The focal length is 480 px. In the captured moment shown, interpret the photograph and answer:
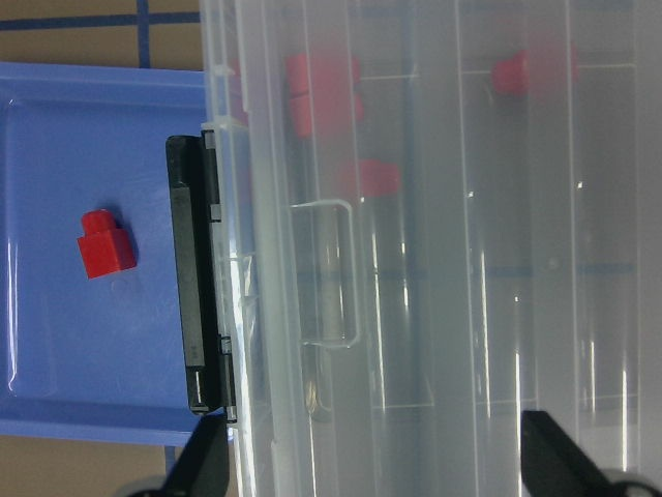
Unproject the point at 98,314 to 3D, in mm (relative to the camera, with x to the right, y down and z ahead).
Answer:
(-222, 60, 454)

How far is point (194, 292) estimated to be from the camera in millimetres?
302

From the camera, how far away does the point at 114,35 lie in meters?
0.430

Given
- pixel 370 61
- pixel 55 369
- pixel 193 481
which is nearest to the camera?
pixel 193 481

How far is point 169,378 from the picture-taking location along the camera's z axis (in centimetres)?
45.6

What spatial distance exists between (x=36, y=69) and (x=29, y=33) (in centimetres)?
4.9

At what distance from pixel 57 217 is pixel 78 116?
0.313ft

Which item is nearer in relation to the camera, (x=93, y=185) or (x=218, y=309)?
(x=218, y=309)

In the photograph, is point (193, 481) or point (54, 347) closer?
point (193, 481)

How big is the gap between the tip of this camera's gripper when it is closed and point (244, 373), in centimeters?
14.2

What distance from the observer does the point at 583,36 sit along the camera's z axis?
42.6 cm

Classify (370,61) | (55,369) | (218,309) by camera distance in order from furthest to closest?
(55,369), (370,61), (218,309)

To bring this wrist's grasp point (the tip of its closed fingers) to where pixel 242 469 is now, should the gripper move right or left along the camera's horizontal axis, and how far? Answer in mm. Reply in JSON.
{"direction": "left", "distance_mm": 67}

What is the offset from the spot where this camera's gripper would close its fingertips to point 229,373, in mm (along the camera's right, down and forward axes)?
(-76, 17, 132)

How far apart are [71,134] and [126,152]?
5.3 centimetres

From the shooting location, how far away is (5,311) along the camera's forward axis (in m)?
0.452

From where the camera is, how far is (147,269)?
45.0 centimetres

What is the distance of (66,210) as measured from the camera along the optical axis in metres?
0.446

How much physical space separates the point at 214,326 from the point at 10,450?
0.323 metres

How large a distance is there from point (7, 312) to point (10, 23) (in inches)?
10.44

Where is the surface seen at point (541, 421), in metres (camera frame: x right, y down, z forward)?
(0.059, 0.048, 0.135)

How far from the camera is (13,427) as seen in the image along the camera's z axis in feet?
1.441

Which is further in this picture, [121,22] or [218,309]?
[121,22]

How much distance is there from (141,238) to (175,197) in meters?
0.172

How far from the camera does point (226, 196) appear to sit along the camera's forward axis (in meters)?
0.275

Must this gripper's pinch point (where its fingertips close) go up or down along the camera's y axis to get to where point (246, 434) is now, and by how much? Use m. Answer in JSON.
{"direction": "down", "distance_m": 0.053}

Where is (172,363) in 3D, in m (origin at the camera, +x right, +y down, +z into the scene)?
(-0.153, 0.108, 0.455)
